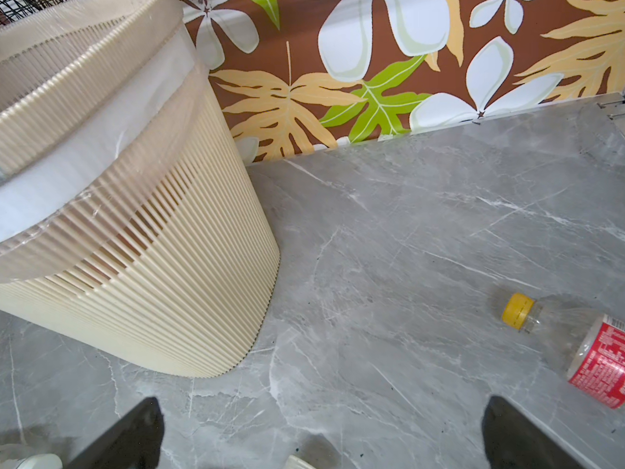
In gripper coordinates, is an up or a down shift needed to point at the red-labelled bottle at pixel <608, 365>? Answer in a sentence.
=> Move down.
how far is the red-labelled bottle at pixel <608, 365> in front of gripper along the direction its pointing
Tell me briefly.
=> Approximately 0.109 m.
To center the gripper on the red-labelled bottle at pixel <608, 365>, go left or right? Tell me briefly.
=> Right, that's it.
